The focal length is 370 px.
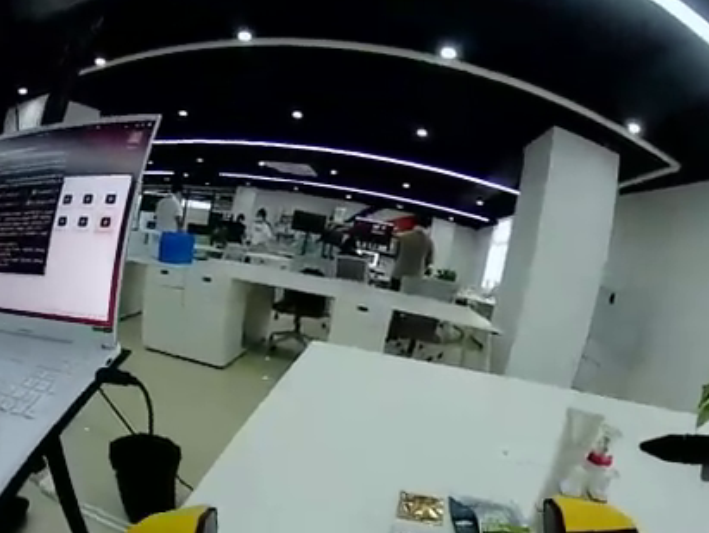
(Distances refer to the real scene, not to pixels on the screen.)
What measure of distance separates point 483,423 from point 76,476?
5.132ft

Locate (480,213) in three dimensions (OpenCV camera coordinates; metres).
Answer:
(1.732, -0.797, 4.871)

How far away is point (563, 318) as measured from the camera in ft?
8.331

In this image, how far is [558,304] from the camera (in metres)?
2.539

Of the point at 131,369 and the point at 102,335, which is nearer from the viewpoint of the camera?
the point at 102,335

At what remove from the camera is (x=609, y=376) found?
2677mm

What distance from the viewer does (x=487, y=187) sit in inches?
188.42

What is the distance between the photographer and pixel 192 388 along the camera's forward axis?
2.112m

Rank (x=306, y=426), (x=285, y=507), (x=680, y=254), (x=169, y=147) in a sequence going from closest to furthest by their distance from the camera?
1. (x=285, y=507)
2. (x=306, y=426)
3. (x=680, y=254)
4. (x=169, y=147)

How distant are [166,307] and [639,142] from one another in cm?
395.4

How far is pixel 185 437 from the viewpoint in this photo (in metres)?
1.565

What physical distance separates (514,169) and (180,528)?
482.5cm

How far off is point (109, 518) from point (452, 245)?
4.908 metres

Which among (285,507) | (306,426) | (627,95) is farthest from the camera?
(627,95)

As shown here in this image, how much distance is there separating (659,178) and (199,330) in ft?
13.715

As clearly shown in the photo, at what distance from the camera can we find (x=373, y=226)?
4988mm

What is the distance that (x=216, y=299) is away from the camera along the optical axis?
2.489 m

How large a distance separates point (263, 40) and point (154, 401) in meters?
2.678

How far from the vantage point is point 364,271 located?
13.557 ft

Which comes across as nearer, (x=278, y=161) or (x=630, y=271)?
(x=630, y=271)

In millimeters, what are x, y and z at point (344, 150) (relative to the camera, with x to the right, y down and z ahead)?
(-150, -1571, 4758)

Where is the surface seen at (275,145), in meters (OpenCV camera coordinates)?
(-1.092, -1.706, 4.802)
